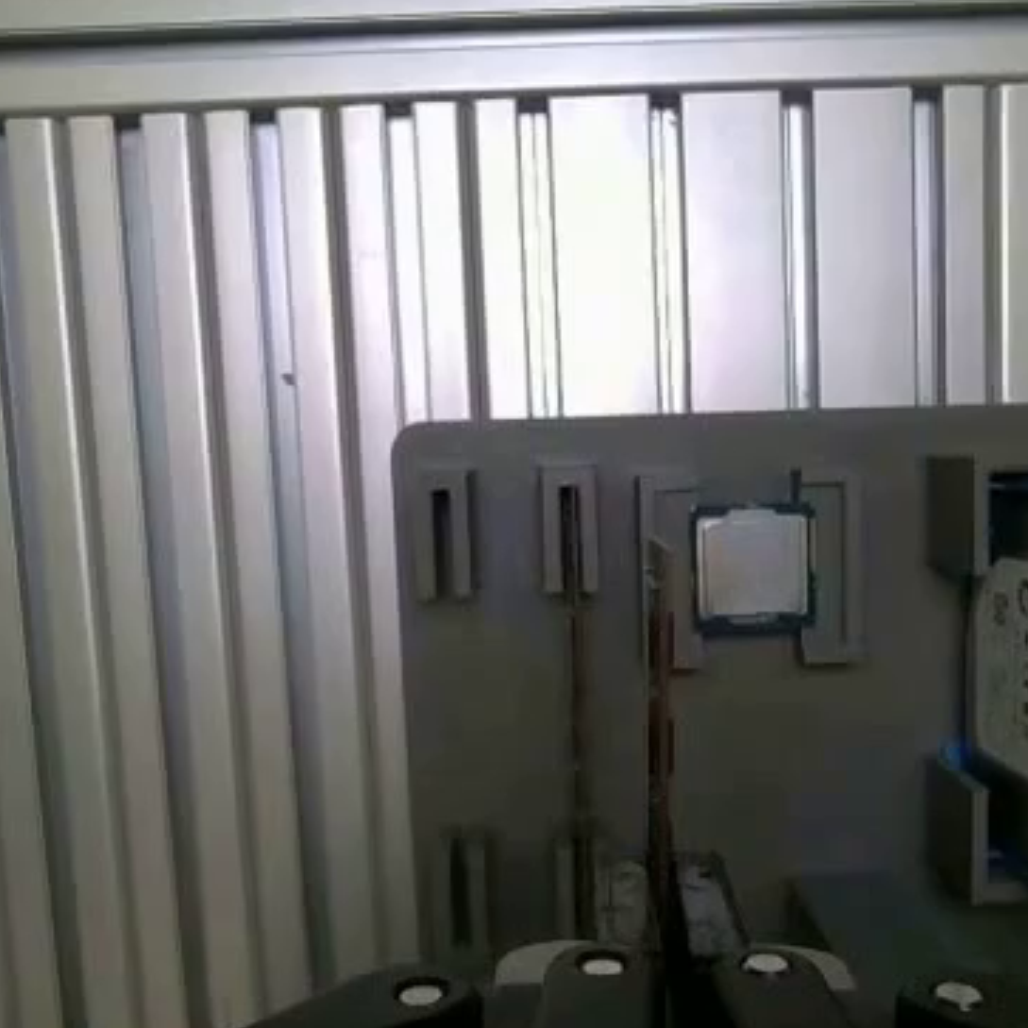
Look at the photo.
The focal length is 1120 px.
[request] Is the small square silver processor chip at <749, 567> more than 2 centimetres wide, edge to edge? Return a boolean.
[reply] true
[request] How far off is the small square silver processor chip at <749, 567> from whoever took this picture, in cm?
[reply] about 32.5 centimetres
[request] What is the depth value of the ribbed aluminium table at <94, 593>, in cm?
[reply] about 34.0 centimetres
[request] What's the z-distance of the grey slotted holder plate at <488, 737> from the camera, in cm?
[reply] about 34.0 centimetres
